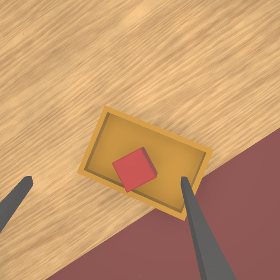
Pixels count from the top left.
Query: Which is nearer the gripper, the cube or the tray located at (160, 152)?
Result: The cube.
